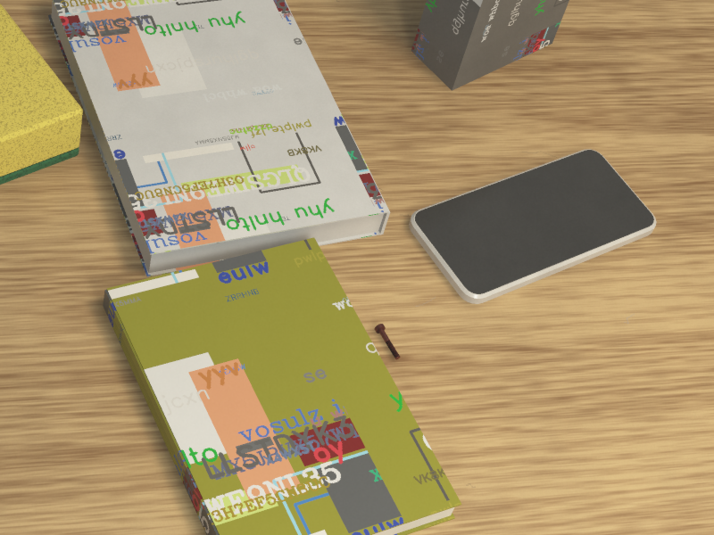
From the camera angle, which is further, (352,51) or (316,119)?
(352,51)

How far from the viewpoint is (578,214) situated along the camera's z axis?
971mm

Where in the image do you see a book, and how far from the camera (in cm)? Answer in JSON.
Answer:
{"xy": [277, 399], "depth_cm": 83.7}

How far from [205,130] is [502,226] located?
0.182m

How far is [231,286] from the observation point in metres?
0.877

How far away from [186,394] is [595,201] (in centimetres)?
29.6

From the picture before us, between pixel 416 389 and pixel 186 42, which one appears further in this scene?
pixel 186 42

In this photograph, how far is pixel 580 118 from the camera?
1.036m

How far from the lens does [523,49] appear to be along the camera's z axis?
3.450ft

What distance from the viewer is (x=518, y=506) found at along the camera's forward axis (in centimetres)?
84.4

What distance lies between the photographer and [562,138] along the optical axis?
1021mm

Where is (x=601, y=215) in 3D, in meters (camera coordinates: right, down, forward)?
(0.147, -0.031, 0.974)

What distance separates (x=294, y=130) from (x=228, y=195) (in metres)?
0.067

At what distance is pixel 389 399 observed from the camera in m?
0.851

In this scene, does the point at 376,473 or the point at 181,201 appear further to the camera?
the point at 181,201

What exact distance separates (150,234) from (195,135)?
7.9cm

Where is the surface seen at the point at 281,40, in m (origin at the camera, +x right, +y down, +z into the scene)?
(-0.046, -0.139, 0.995)

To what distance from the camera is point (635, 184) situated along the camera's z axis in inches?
39.70
